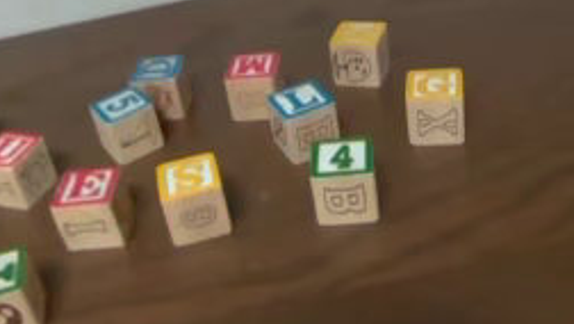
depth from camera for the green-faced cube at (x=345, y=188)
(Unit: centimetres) 35.0 cm.
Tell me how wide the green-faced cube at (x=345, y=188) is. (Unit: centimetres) 2.9 cm.
